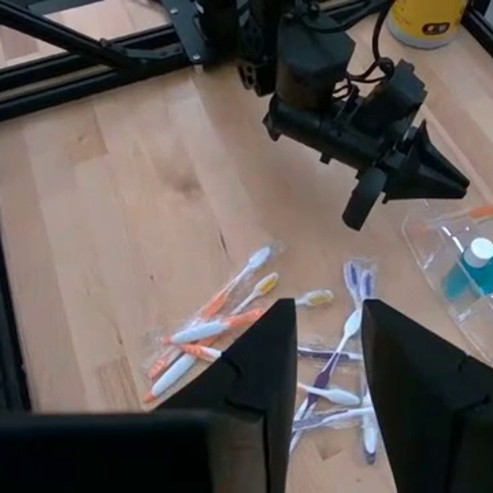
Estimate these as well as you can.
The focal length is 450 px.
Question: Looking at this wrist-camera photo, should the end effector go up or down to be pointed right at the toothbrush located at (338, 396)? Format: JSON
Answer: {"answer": "down"}

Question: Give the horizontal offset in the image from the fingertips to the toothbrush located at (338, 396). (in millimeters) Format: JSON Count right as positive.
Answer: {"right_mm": 35}

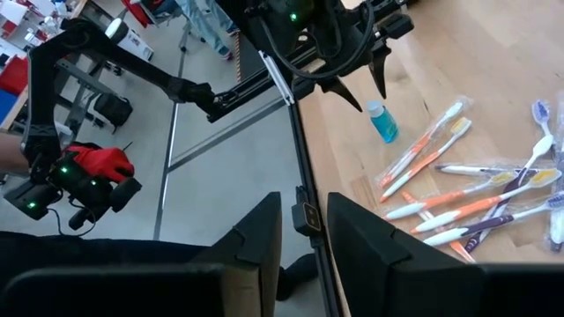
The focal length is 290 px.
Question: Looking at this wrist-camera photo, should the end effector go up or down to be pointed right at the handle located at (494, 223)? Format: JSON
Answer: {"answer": "down"}

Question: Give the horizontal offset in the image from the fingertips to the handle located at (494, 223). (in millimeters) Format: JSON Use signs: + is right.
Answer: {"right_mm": 257}

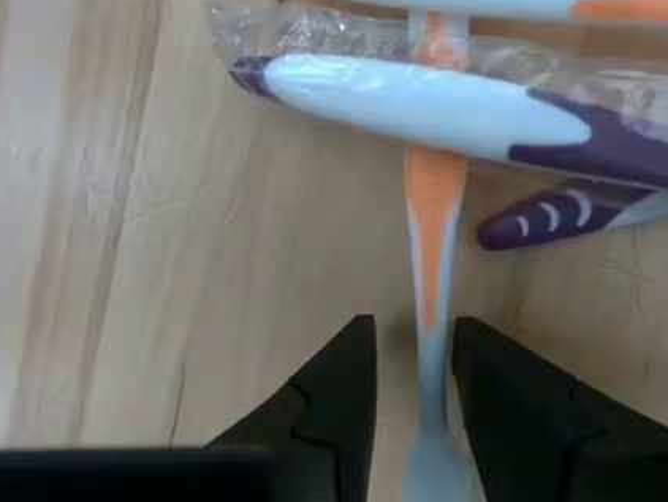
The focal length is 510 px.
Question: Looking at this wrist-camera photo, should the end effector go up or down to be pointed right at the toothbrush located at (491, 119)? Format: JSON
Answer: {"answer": "up"}

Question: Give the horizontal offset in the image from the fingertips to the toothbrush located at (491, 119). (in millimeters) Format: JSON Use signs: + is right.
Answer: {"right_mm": 9}

